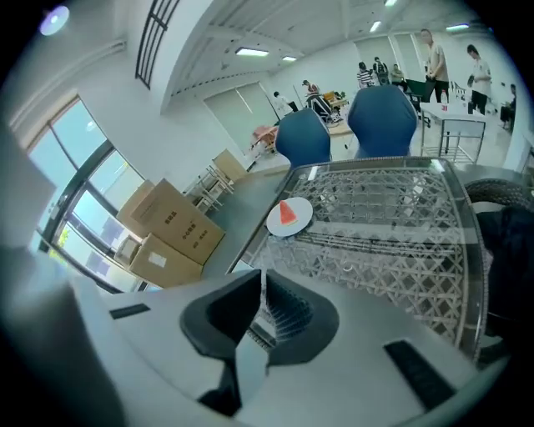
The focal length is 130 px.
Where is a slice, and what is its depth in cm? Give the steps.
Location: (288, 217)
Endpoints: (287, 203), (288, 224)
Apparent size = sqrt((288 - 287)**2 + (224 - 203)**2) = 21 px
True size ~ 6.3 cm
Depth = focal length * true size / apparent size = 130 * 6.3 / 21 = 39.0 cm
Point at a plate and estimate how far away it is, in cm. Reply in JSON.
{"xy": [303, 209], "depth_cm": 38.1}
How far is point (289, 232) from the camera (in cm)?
36.2
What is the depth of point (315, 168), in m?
0.517
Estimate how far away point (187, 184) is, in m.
2.645
